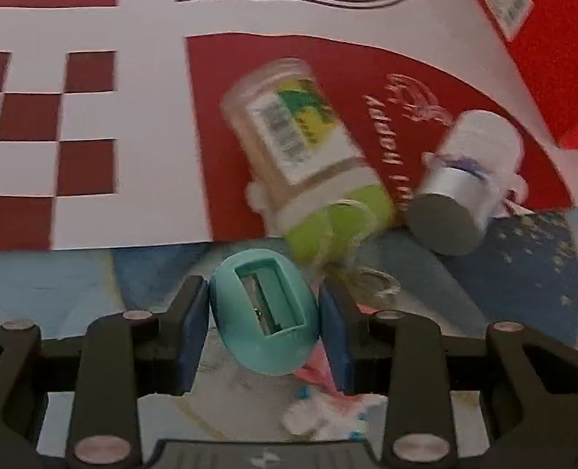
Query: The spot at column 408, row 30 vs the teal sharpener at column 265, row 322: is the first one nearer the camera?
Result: no
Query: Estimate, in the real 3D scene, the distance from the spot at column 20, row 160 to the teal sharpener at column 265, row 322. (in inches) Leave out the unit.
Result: 6.2
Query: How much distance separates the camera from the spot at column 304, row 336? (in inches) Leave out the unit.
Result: 5.6
